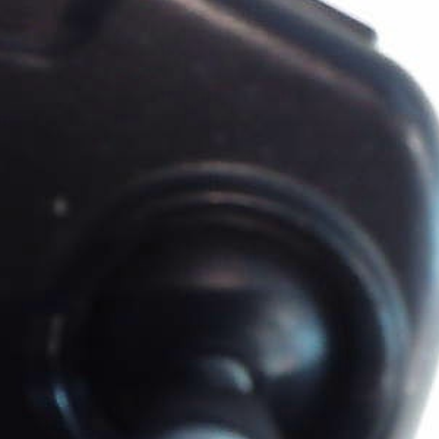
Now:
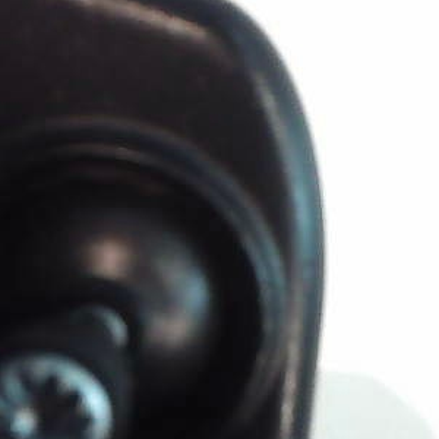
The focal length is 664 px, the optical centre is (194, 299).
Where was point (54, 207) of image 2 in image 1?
[189, 244]
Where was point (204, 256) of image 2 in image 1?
[330, 313]
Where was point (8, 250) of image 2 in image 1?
[131, 280]
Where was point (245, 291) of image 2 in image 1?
[365, 353]
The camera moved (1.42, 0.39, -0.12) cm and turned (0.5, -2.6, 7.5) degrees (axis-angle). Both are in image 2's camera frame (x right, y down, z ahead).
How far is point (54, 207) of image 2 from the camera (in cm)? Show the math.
Same point in image 1: (189, 244)
Lens distortion: small
With the camera's turn undone = (189, 244) rotated by (-0.5, 2.6, -7.5) degrees = (212, 249)
Shift in x = 212 - 54 = 158 px
Pixels from centre = 212 - 194 = 18 px
Depth = (focal length · move right - pixels from centre · move ahead) / shift = (664 · 1.42 - 18 · (-0.12)) / 158 = (942.88 - (-2.16)) / 158 = 945.04 / 158 = 6.0 cm
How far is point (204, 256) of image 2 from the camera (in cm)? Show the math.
Same point in image 1: (330, 313)
Lens distortion: small
With the camera's turn undone = (330, 313) rotated by (-0.5, 2.6, -7.5) degrees = (363, 299)
Shift in x = 363 - 204 = 159 px
Pixels from centre = 363 - 194 = 169 px
Depth = (focal length · move right - pixels from centre · move ahead) / shift = (664 · 1.42 - 169 · (-0.12)) / 159 = (942.88 - (-20.28)) / 159 = 963.16 / 159 = 6.1 cm
